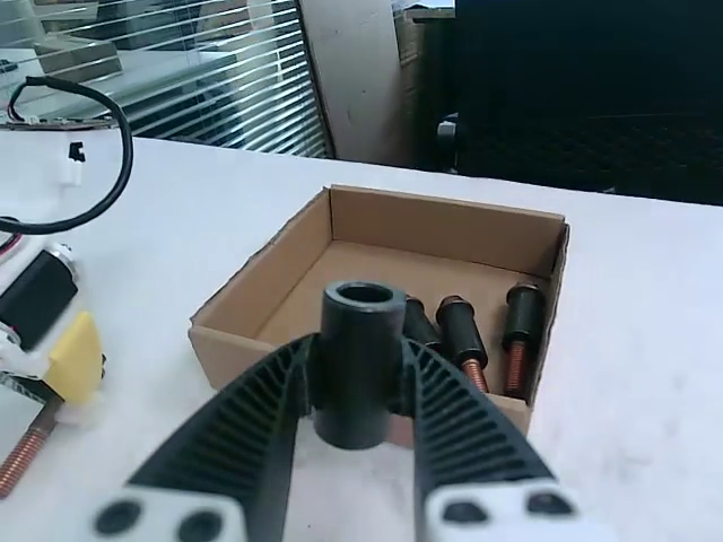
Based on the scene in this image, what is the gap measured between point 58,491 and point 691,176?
72.3cm

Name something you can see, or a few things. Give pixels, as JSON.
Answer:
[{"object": "sleeve", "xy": [362, 311]}]

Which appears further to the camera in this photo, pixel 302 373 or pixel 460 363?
pixel 460 363

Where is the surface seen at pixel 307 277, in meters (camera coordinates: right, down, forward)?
(-0.042, 0.004, 0.318)

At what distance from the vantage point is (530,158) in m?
0.709

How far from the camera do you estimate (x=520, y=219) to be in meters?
0.301

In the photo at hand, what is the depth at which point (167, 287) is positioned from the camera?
0.329m

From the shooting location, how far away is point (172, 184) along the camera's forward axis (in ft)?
1.488

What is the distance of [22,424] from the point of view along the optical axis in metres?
0.247

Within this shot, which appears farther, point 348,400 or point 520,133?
point 520,133

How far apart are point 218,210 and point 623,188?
1.760 feet

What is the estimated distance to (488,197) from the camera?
38.6 centimetres

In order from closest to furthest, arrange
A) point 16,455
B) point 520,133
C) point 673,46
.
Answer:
1. point 16,455
2. point 673,46
3. point 520,133

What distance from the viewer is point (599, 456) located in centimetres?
20.8

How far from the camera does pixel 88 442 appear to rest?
0.235 meters

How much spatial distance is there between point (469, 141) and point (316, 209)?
467 mm

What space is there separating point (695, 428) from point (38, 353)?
0.262 meters

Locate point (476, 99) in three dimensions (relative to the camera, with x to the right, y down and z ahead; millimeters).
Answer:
(137, -234, 697)
